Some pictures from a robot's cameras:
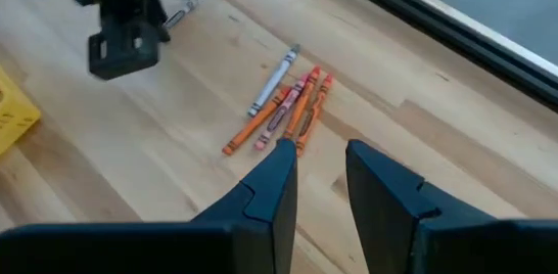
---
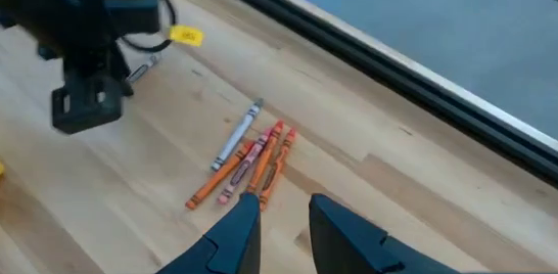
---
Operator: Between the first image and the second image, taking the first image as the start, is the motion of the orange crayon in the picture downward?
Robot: yes
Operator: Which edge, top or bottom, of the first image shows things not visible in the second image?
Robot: bottom
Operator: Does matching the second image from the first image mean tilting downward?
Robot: no
